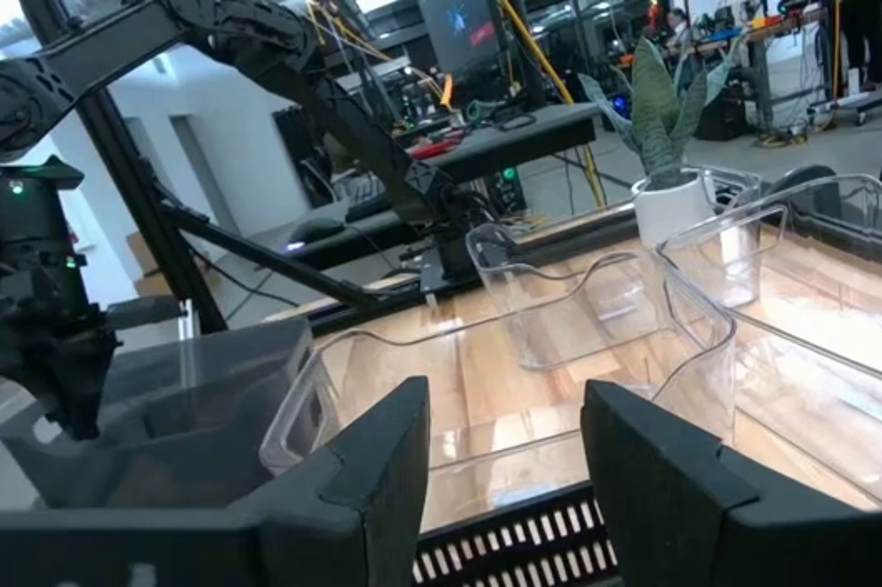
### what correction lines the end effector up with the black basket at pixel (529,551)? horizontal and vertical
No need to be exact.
Right 22 millimeters, down 151 millimeters

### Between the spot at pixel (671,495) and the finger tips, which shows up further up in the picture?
The finger tips

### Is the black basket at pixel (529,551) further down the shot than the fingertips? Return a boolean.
True

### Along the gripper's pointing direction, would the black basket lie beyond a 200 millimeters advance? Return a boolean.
False

